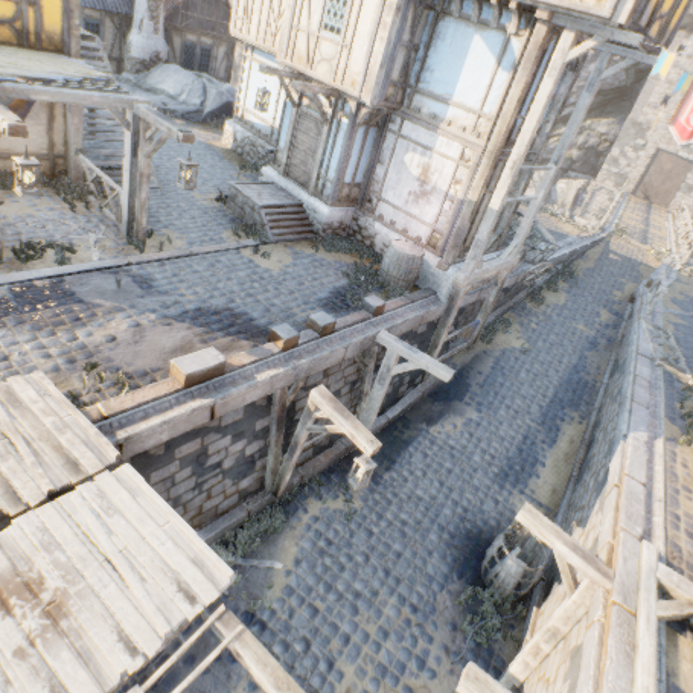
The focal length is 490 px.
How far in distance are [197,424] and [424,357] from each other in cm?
472

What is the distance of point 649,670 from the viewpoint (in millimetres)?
5868

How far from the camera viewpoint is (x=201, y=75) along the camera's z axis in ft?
72.8

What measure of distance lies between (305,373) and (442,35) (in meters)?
8.66

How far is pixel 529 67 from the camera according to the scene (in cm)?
973

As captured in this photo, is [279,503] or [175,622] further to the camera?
[279,503]

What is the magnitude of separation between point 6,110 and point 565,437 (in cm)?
1457

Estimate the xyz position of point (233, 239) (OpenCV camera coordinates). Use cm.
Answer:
(-289, -280, 1256)

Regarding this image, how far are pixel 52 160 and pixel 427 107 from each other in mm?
9461

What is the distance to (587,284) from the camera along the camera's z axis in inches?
806

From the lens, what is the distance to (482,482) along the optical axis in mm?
12433

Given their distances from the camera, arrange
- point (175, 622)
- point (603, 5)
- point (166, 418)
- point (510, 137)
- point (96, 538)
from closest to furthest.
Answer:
1. point (175, 622)
2. point (96, 538)
3. point (166, 418)
4. point (603, 5)
5. point (510, 137)

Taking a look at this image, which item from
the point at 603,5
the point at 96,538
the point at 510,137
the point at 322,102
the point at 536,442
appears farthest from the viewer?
the point at 536,442

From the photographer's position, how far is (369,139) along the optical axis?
13.0 meters

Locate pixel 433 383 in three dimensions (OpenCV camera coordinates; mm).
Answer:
(2564, 1010, 14281)

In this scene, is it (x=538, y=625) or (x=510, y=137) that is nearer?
(x=538, y=625)

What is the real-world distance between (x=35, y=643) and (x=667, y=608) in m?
7.36

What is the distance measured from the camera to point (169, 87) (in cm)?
2104

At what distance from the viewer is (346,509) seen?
10946mm

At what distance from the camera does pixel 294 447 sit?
9.38m

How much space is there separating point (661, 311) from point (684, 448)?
8.38 m

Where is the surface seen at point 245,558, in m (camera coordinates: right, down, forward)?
(-1.83, 3.86, 9.54)
